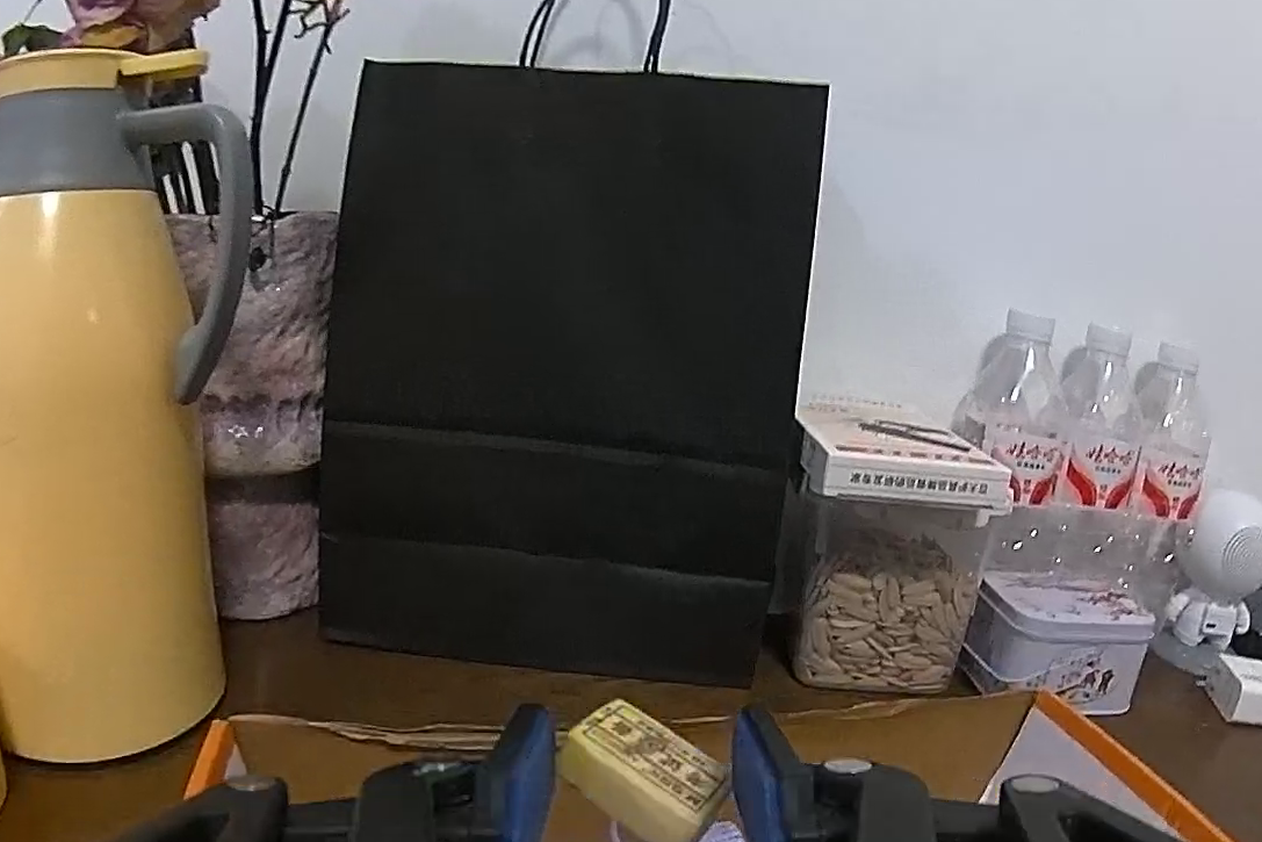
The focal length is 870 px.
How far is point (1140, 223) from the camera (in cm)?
50.4
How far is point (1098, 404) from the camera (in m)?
0.52
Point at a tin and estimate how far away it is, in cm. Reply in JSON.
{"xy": [1061, 645], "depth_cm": 45.0}
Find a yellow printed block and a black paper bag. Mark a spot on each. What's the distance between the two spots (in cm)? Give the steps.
Yellow printed block: at (643, 778), depth: about 14.3 cm
Black paper bag: at (568, 372), depth: about 43.7 cm
Difference across the image: about 12.7 cm
Depth difference = 43.7 - 14.3 = 29.4 cm
Distance = sqrt(difference across the image^2 + depth difference^2) = sqrt(12.7^2 + 29.4^2) = 32.0 cm
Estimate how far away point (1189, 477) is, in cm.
50.5
